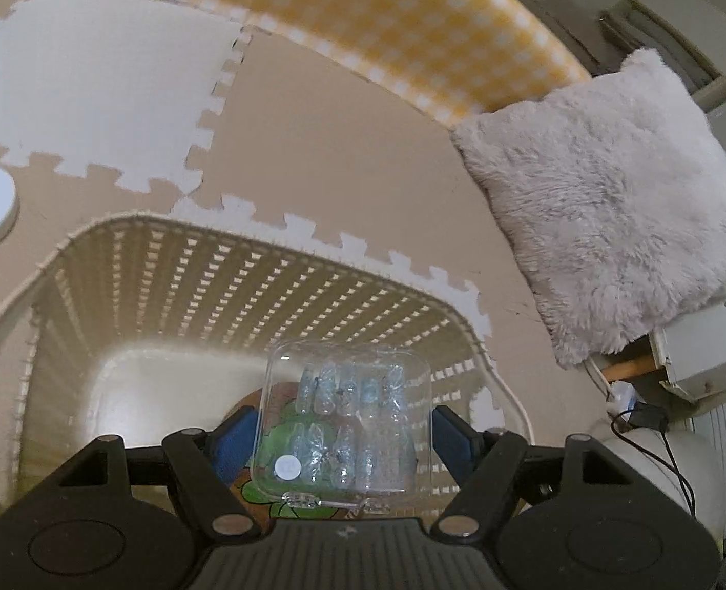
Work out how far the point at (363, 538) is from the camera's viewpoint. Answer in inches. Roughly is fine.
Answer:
about 2 inches
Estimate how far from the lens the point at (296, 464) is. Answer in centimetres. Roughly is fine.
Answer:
about 12 centimetres
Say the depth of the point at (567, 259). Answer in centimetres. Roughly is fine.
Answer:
about 41 centimetres
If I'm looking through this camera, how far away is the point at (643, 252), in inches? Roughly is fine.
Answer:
about 14 inches
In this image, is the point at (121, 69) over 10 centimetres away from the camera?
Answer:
yep
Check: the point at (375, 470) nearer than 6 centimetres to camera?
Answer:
nope
